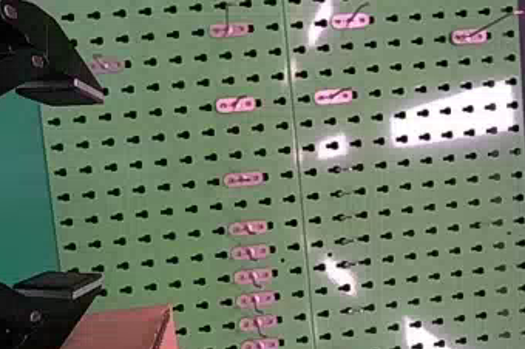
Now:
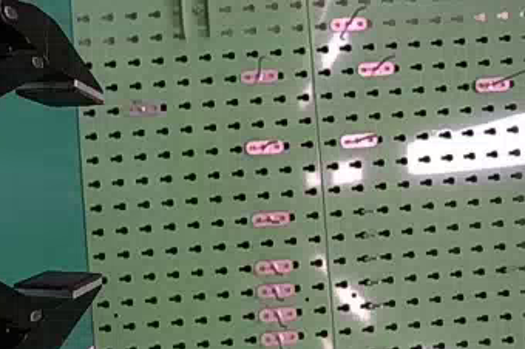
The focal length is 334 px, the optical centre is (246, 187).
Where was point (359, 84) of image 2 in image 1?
[332, 37]
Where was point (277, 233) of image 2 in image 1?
[250, 194]
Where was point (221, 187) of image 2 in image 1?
[191, 147]
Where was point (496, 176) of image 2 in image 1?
[471, 132]
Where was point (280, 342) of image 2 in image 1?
[256, 303]
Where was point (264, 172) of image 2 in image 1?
[236, 130]
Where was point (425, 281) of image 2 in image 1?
[400, 239]
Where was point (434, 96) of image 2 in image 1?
[410, 49]
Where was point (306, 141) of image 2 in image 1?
[279, 97]
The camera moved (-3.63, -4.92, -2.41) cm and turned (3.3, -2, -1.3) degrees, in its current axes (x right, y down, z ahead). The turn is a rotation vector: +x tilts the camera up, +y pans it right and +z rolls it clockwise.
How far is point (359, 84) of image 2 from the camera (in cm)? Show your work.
Match in image 1: (332, 37)
Lens distortion: small
With the camera's turn undone = (332, 37) rotated by (-3.3, 2, 1.3) degrees = (345, 60)
Disparity in y = 60 − 84 = -24 px
Pixels from centre = 60 − 187 = -127 px
Depth = (focal length × move down − pixels from centre × move ahead) / disparity = (334 × (-4.92) − (-127) × (-2.41)) / (-24) = (-1643.28 − 306.07) / (-24) = -1949.35 / (-24) = 81.2 cm
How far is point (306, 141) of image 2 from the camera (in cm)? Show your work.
Match in image 1: (279, 97)
Lens distortion: small
With the camera's turn undone = (279, 97) rotated by (-3.3, 2, 1.3) degrees = (292, 118)
Disparity in y = 118 − 141 = -23 px
Pixels from centre = 118 − 187 = -69 px
Depth = (focal length × move down − pixels from centre × move ahead) / disparity = (334 × (-4.92) − (-69) × (-2.41)) / (-23) = (-1643.28 − 166.29) / (-23) = -1809.57 / (-23) = 78.7 cm
